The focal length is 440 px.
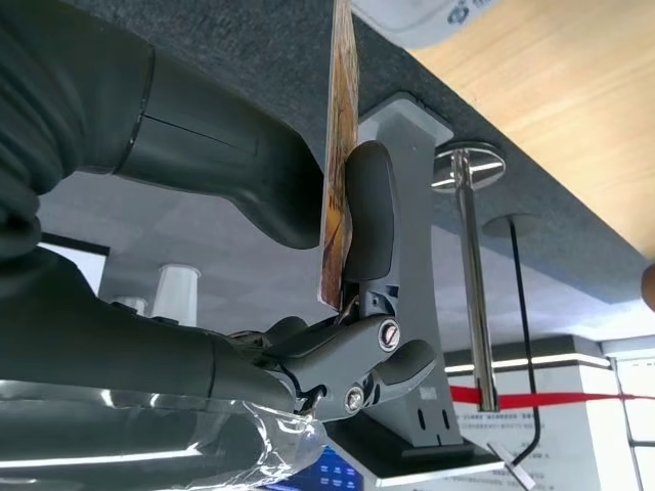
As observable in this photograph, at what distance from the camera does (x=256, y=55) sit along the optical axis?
1226 millimetres

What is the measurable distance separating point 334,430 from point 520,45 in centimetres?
99.3

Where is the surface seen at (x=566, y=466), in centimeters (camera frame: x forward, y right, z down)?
(457.1, 256.6, 238.0)

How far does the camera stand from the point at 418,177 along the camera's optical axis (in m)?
1.377

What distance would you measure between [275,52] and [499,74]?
42.51 inches

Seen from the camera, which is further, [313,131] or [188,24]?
[313,131]

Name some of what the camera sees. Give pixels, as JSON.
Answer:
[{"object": "card", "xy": [341, 153]}]

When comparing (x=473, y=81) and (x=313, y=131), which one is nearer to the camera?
(x=473, y=81)

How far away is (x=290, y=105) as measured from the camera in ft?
4.643

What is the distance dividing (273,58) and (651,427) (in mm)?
6139

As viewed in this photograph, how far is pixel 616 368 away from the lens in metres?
5.572

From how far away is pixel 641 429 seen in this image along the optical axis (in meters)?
5.088

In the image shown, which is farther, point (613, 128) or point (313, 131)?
point (313, 131)

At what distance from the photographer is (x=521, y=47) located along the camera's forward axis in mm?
237

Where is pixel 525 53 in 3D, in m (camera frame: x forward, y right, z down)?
(0.241, 0.110, -0.107)

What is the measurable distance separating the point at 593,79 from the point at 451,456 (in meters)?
1.033

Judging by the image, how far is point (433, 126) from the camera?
1.434 meters

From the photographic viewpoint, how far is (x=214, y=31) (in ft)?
3.781
